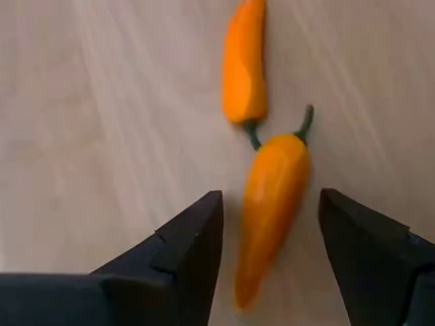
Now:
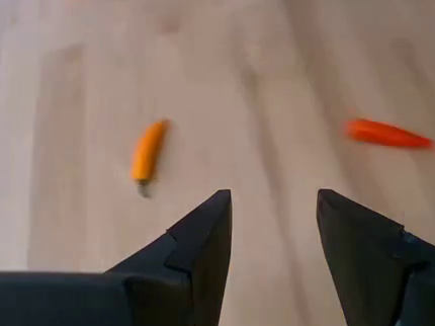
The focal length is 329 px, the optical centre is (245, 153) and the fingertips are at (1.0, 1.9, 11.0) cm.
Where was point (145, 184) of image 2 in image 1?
[256, 127]
